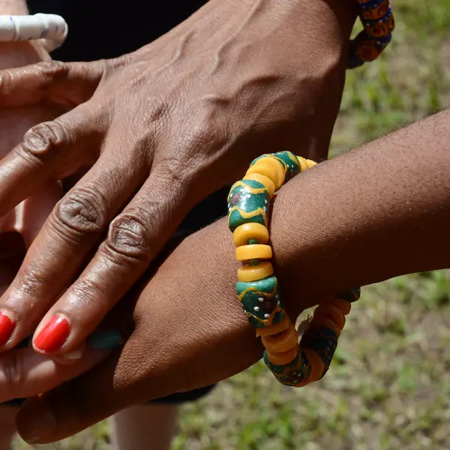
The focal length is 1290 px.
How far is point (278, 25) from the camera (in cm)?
49.1
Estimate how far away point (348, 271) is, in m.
0.416
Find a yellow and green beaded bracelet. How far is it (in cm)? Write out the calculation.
Location: (265, 280)
Edges: (250, 164), (305, 383)
Apparent size = √((305 - 250)² + (383 - 164)²) = 226 px
Physical size ≈ 7.4 cm
Depth = focal length × physical size / apparent size = 1290 × 7.4 / 226 = 42.2 cm
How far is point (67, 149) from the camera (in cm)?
46.4
